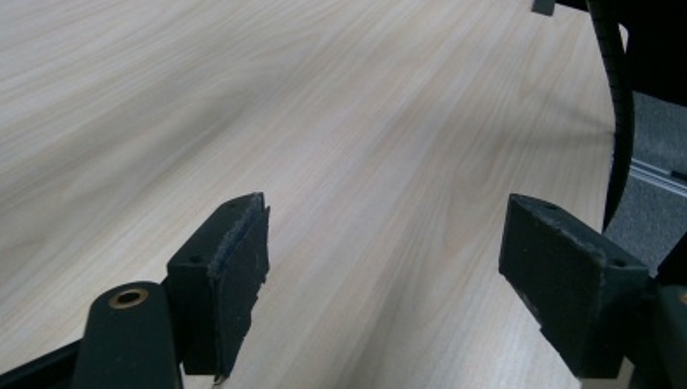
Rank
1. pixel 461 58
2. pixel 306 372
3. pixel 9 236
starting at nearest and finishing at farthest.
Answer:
pixel 306 372 → pixel 9 236 → pixel 461 58

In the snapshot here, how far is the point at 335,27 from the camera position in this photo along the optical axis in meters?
0.325

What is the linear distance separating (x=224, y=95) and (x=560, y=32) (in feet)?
1.022

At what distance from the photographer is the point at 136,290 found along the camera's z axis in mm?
69

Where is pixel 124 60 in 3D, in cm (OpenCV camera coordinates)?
(-15.7, -9.7, 27.4)

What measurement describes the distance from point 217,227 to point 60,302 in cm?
12.8

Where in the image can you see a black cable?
(619, 117)

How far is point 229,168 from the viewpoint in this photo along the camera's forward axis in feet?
0.706

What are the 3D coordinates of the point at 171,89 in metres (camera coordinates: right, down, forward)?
(-0.116, -0.071, 0.257)

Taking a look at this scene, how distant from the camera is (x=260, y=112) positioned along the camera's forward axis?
0.811ft

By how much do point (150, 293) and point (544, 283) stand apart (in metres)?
0.081

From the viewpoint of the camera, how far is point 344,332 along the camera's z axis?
160mm

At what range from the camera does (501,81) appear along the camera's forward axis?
0.948 feet

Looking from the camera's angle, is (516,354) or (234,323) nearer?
(234,323)

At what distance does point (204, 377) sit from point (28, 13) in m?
0.333

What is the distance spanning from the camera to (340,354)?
6.07 inches

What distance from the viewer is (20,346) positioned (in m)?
0.150

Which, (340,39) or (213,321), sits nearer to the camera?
(213,321)
